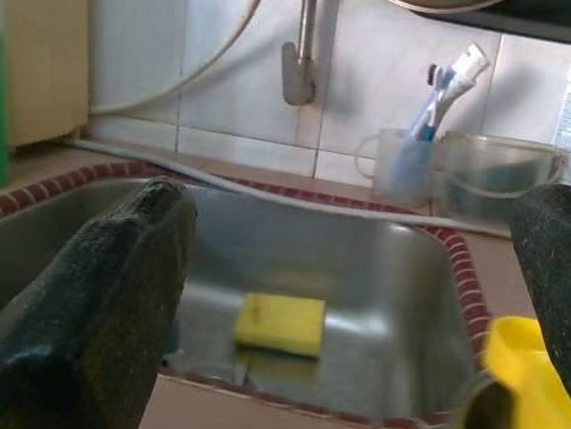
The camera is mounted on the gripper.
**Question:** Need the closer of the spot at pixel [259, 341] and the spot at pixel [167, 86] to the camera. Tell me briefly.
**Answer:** That would be the spot at pixel [259, 341].

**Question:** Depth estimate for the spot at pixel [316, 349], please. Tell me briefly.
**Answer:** I'd estimate 20.8 inches.

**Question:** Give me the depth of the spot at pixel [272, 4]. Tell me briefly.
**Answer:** It's about 22.6 inches away.

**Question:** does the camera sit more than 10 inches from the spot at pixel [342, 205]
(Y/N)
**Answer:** Y

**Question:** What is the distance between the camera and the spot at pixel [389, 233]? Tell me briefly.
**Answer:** 20.7 inches.

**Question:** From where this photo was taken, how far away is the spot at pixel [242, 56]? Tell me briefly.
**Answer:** About 23.7 inches.

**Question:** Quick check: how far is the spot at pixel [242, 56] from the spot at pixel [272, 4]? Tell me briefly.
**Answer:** Approximately 2.9 inches.

